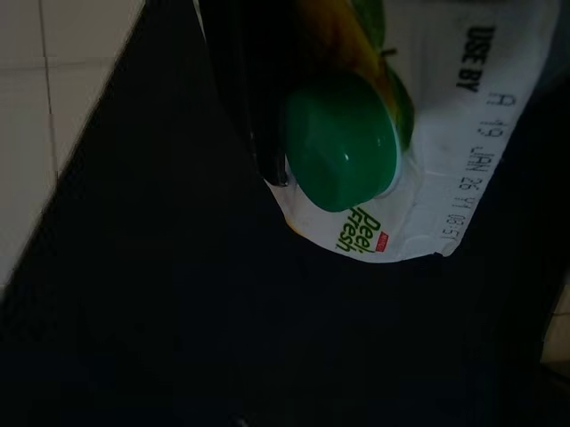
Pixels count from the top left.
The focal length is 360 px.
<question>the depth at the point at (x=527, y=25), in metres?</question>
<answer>The distance from the camera to the point at (x=527, y=25) is 0.082 m.</answer>
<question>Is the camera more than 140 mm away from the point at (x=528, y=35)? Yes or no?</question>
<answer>No</answer>
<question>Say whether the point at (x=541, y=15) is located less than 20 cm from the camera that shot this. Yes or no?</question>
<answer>Yes</answer>
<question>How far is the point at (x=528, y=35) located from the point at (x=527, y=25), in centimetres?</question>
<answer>A straight line from the point at (x=528, y=35) to the point at (x=527, y=25) would be 0.3 cm long.</answer>
